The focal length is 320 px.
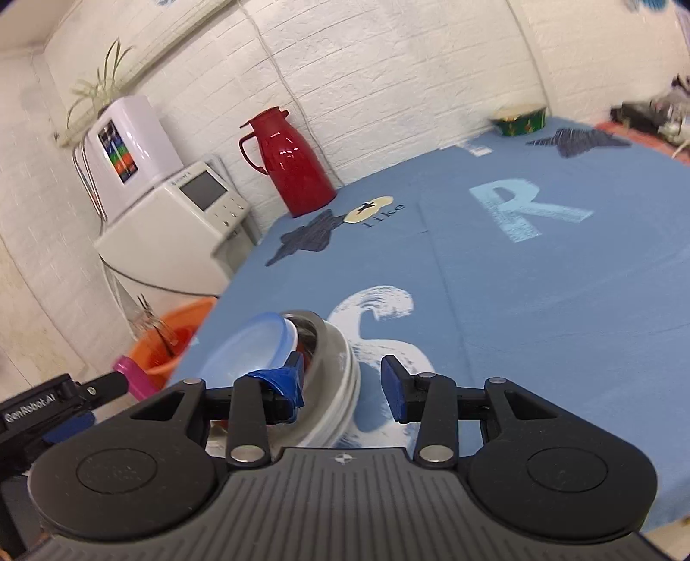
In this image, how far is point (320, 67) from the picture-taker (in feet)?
2.364

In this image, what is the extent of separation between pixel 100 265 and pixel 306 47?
3.137 feet

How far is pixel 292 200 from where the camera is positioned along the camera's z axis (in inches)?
32.21

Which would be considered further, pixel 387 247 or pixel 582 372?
pixel 387 247

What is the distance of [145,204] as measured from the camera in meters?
0.711

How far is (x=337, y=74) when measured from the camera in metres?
0.726

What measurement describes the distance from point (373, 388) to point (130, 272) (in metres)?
0.905

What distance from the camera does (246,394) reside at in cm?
8.1

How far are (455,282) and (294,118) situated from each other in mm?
705

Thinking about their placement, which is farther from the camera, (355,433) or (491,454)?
(355,433)

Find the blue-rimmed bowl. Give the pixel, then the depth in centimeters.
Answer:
[246,350], 23.2 centimeters

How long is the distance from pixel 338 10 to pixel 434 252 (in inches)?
28.46

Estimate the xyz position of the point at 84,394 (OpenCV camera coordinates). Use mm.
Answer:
(-153, 67, 134)

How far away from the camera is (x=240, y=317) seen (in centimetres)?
49.7

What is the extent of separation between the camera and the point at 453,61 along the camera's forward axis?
0.669m

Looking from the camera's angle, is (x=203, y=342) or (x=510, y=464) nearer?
(x=510, y=464)

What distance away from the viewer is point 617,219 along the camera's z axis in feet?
0.865

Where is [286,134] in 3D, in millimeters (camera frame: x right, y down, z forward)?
(-148, -373, 752)
